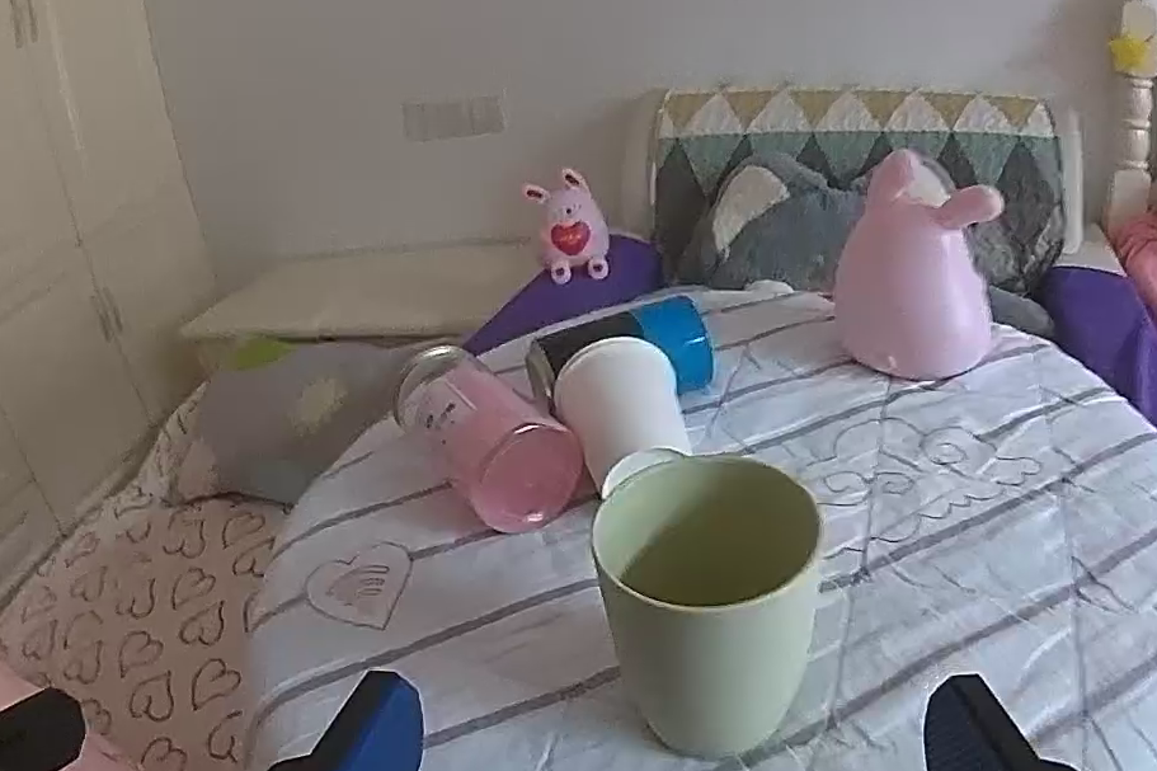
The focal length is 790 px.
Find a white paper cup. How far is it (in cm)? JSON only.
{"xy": [622, 408], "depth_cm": 42.1}
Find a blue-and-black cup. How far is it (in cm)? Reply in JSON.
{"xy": [690, 344], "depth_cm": 49.5}
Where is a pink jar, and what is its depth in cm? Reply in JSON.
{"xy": [494, 450], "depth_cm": 39.5}
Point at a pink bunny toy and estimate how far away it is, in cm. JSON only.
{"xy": [907, 290], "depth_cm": 49.0}
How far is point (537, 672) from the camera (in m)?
0.341
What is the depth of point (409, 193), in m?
1.625
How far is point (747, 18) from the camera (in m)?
1.206
